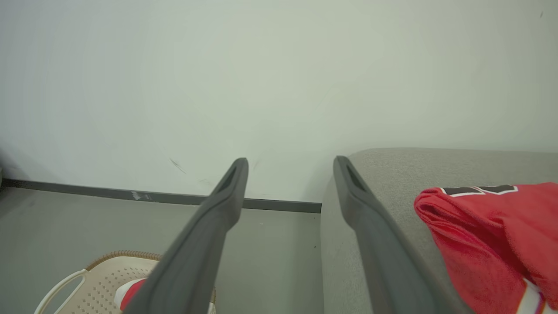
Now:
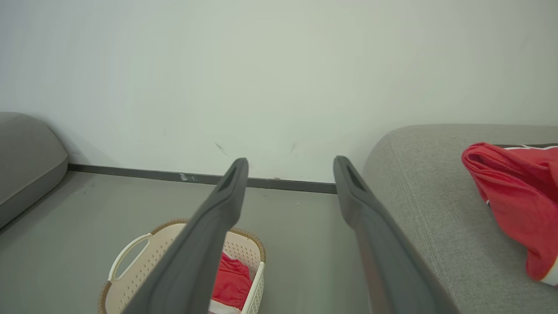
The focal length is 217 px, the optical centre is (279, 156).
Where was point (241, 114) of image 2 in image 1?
[198, 130]
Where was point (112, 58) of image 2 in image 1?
[50, 64]
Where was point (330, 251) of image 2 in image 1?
[292, 276]
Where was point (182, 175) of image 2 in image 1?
[134, 193]
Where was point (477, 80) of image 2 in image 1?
[434, 104]
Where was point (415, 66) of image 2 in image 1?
[375, 88]
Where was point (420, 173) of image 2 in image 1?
hidden
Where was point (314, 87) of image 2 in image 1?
[275, 105]
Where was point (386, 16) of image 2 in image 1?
[345, 37]
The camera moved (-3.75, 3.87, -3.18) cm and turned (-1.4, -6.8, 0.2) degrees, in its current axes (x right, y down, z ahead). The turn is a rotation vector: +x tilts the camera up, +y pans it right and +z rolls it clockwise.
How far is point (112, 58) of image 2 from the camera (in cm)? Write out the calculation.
Match in image 1: (50, 64)
Lens distortion: too large to triangulate
Depth: about 62.2 cm
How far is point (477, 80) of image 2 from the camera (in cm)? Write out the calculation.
Match in image 1: (434, 104)
Lens distortion: too large to triangulate
Depth: about 45.1 cm
